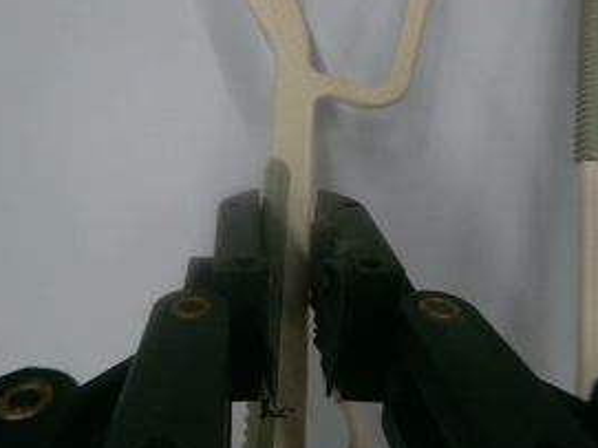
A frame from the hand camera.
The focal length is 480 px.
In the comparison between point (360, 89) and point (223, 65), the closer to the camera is point (360, 89).
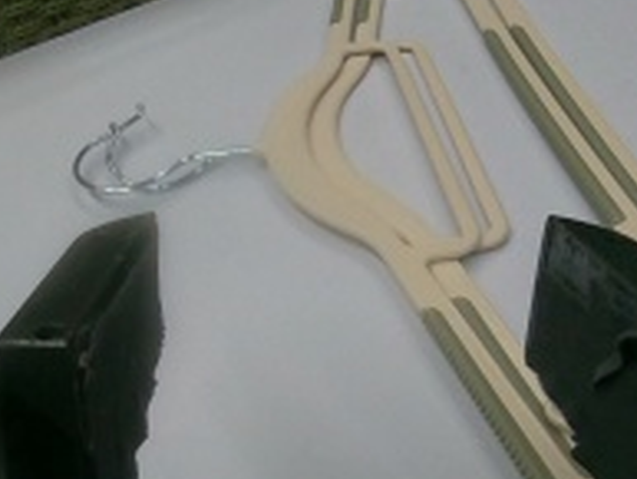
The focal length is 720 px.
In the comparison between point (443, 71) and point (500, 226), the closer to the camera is point (500, 226).
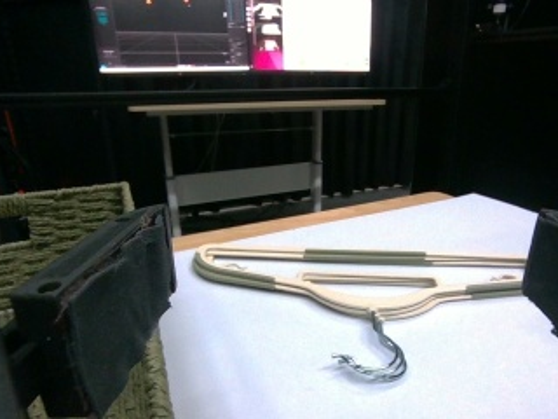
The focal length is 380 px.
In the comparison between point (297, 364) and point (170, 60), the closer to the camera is point (297, 364).
